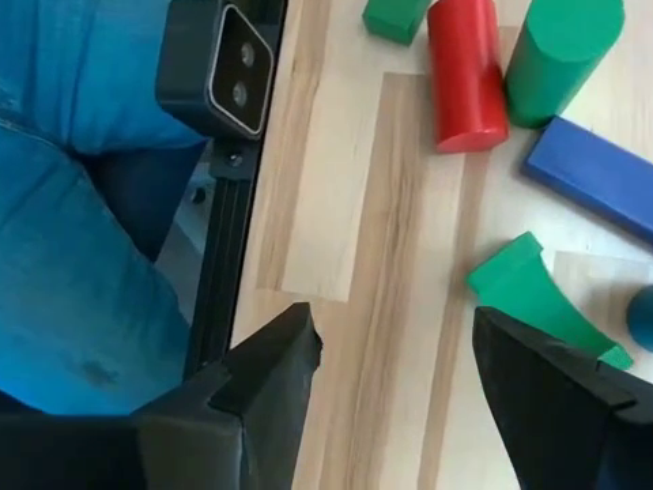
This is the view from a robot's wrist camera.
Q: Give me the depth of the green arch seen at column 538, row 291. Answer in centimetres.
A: The camera is 17.3 cm from the green arch seen at column 538, row 291.
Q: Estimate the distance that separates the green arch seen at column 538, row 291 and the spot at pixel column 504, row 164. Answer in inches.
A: Estimated: 2.3 in.
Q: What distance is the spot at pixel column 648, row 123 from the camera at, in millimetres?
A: 180 mm from the camera.
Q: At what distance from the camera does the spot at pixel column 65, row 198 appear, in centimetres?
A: It's roughly 53.2 cm from the lens.
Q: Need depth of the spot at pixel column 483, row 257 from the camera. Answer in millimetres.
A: Maybe 191 mm.
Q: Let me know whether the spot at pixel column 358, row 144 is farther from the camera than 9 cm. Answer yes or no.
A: Yes
